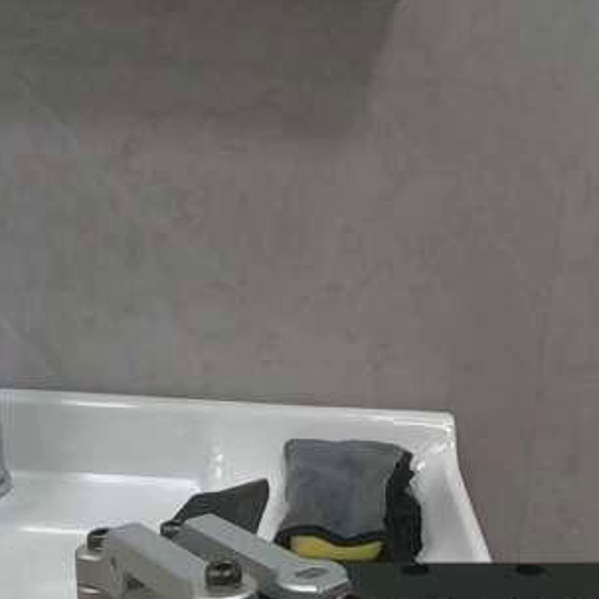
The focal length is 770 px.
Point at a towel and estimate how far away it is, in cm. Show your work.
Position in the image: (342, 479)
Edges: (281, 501), (418, 501)
Apparent size = 418 - 281 = 137 px
True size ~ 10.4 cm
Distance = focal length * true size / apparent size = 770 * 10.4 / 137 = 58.5 cm
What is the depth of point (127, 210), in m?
0.67
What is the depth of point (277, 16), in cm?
64.4
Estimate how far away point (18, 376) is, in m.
0.69
